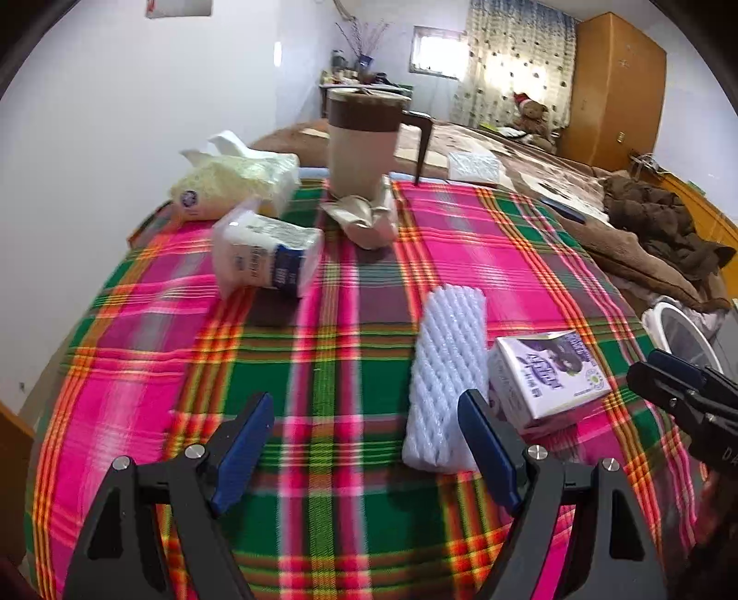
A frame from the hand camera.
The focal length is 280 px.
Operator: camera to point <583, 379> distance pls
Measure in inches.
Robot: 4.6 inches
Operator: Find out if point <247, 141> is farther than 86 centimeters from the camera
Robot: Yes
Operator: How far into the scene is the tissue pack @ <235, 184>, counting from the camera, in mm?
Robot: 241 millimeters
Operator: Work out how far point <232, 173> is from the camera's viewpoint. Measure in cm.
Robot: 24.0 centimeters
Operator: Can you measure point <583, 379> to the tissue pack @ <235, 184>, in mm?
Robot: 322 millimeters
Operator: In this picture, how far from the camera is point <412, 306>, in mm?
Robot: 198 millimeters
